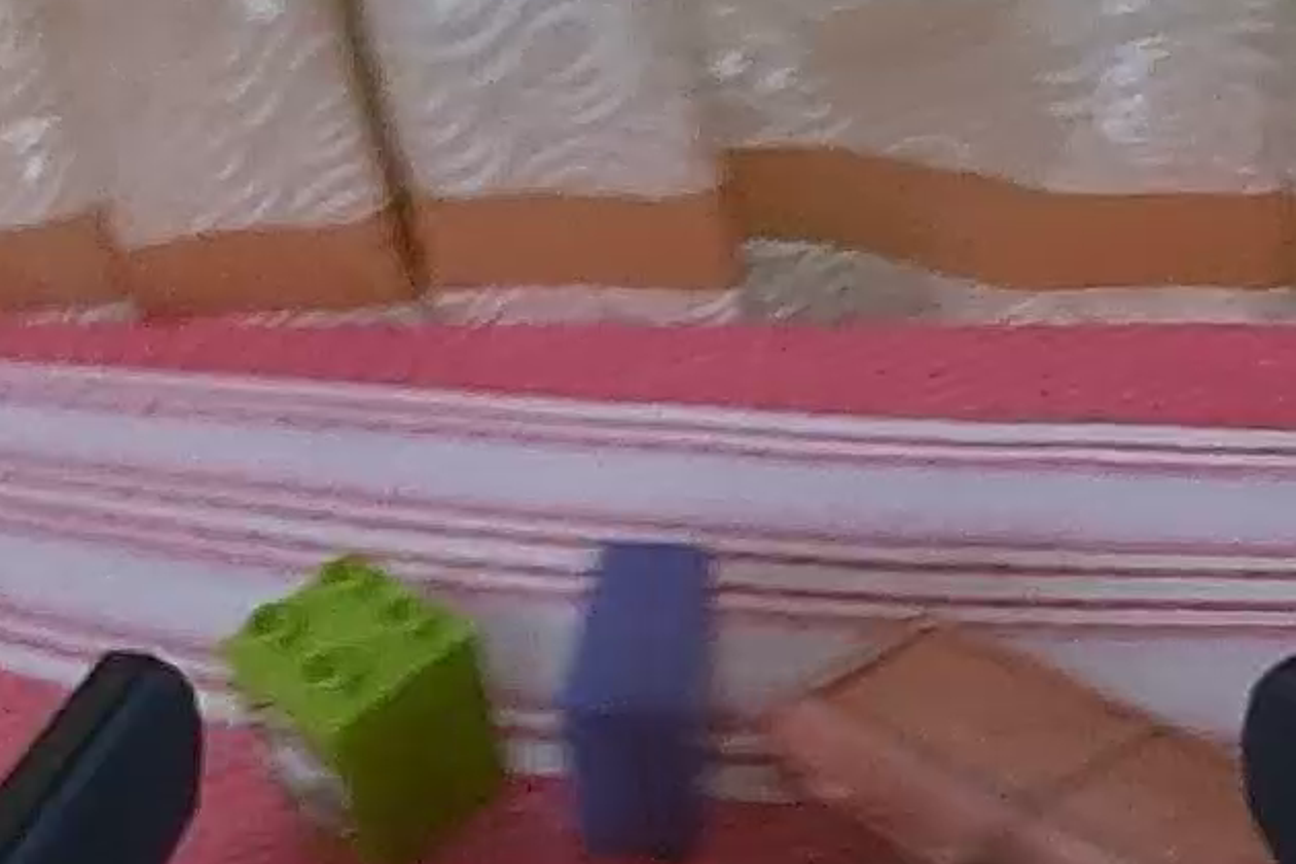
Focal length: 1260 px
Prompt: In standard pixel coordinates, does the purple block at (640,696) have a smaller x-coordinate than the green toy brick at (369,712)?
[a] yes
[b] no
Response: [b] no

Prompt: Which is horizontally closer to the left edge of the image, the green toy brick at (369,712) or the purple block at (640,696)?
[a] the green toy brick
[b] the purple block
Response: [a] the green toy brick

